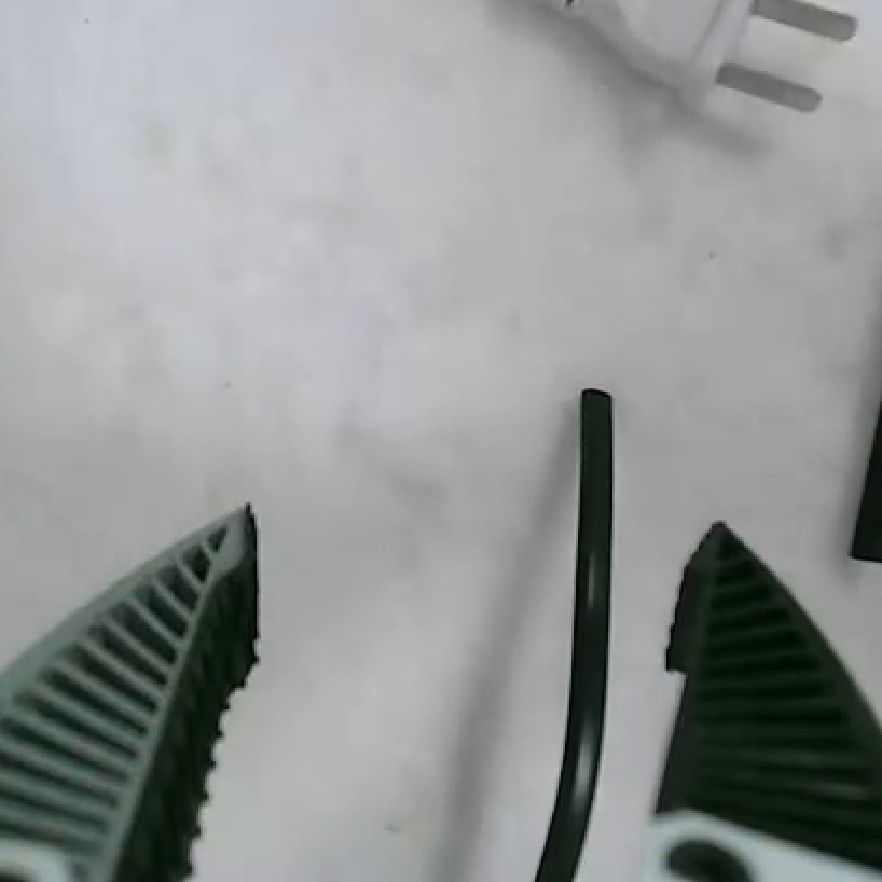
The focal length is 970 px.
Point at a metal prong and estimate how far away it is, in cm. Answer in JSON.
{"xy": [736, 78], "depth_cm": 15.8}
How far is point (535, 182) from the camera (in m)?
0.17
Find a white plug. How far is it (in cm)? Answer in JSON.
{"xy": [673, 14], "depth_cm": 15.7}
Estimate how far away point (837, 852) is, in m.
0.08
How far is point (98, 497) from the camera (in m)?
0.18
